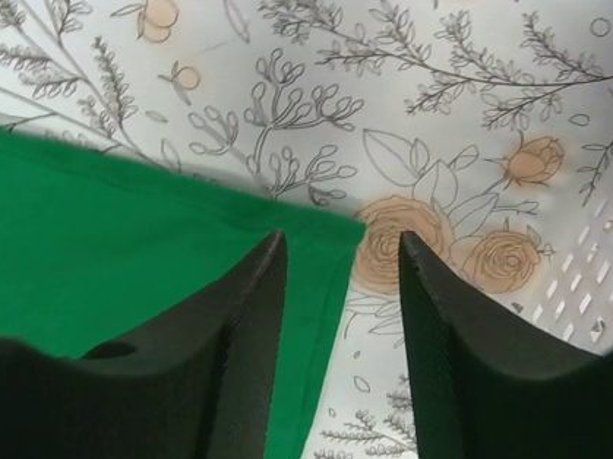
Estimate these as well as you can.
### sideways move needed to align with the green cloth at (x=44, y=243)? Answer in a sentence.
The lateral move that lines the hand up with the green cloth at (x=44, y=243) is 9.7 centimeters left.

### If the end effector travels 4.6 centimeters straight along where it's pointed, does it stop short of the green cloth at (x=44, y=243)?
No.

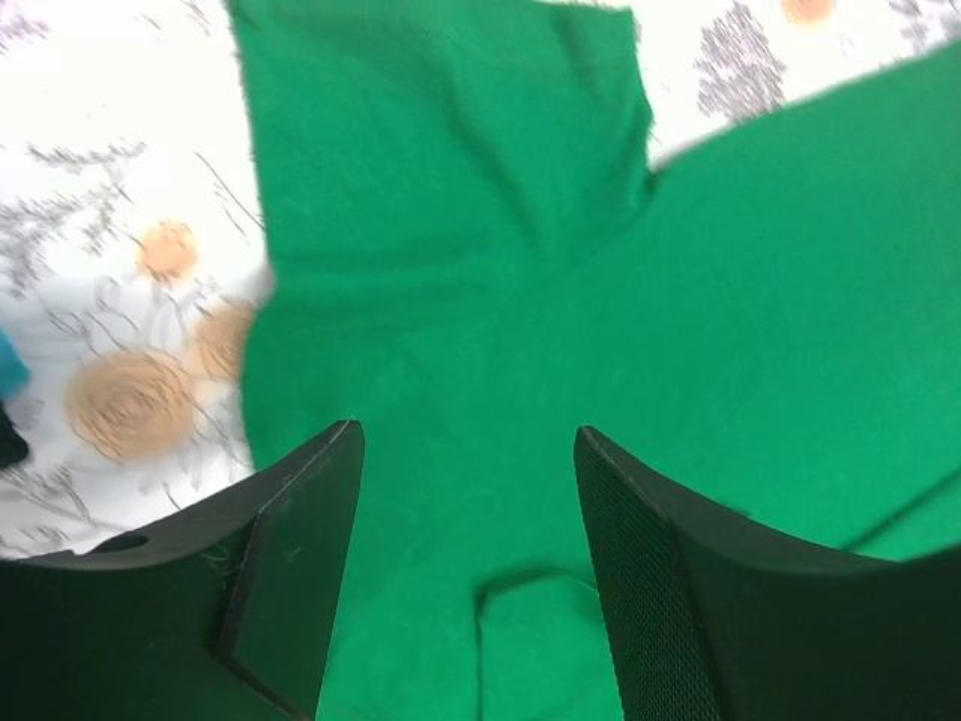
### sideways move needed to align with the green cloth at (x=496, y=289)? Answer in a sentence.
The lateral move that lines the hand up with the green cloth at (x=496, y=289) is 1.2 centimeters right.

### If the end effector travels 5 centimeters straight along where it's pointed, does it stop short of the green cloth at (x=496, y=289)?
Yes.

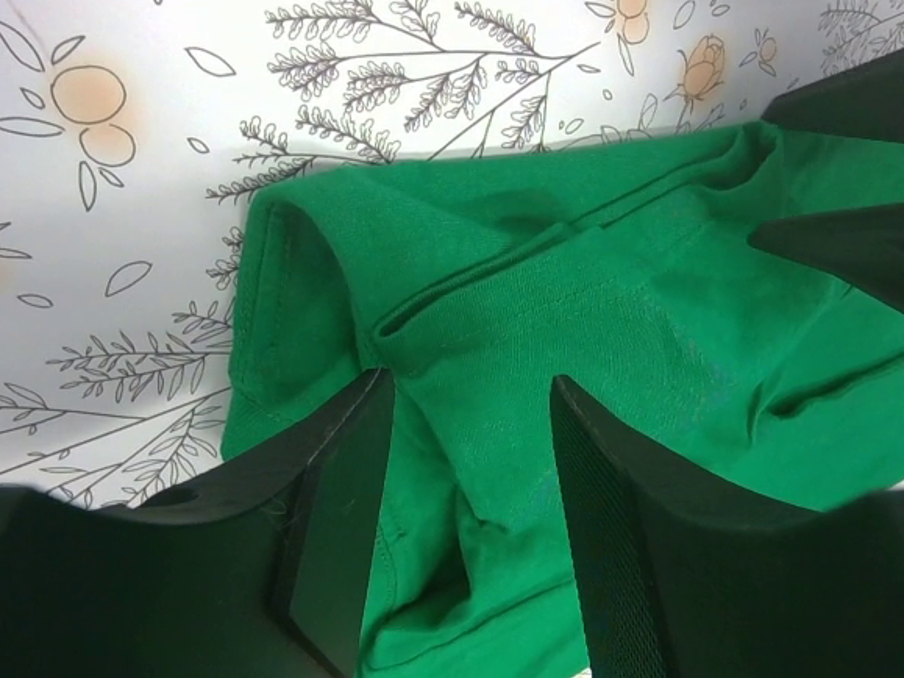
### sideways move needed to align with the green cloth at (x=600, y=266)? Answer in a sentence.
The lateral move that lines the hand up with the green cloth at (x=600, y=266) is 3.6 centimeters right.

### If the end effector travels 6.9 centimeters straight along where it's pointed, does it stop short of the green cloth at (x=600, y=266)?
No.

